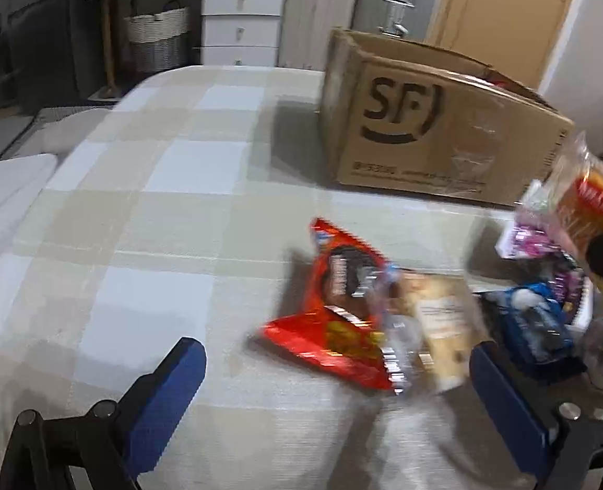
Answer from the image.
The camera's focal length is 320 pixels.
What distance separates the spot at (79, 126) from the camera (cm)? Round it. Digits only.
141
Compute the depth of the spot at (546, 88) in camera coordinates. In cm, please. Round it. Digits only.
213
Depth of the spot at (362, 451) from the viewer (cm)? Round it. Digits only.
17
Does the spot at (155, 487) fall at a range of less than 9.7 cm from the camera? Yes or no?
no
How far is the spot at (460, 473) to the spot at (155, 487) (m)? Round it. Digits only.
0.19
